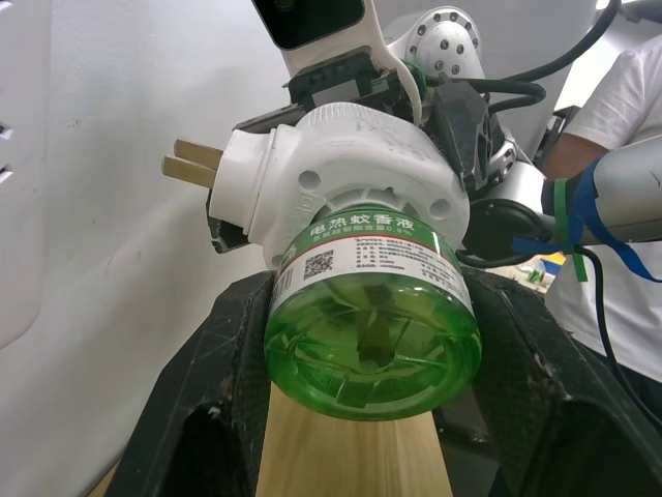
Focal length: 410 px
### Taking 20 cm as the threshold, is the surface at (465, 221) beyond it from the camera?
No.

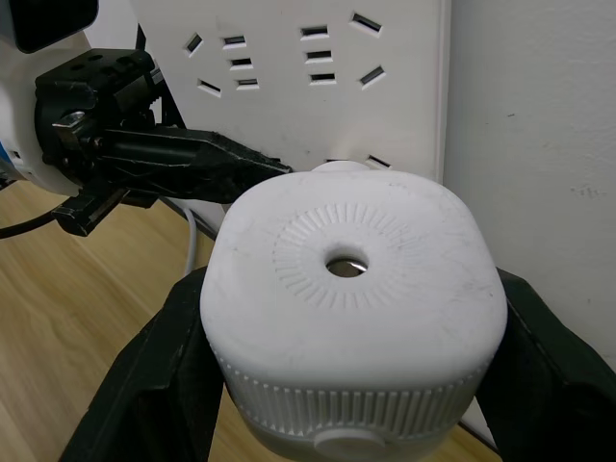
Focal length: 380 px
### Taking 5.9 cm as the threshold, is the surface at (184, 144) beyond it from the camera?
Yes.

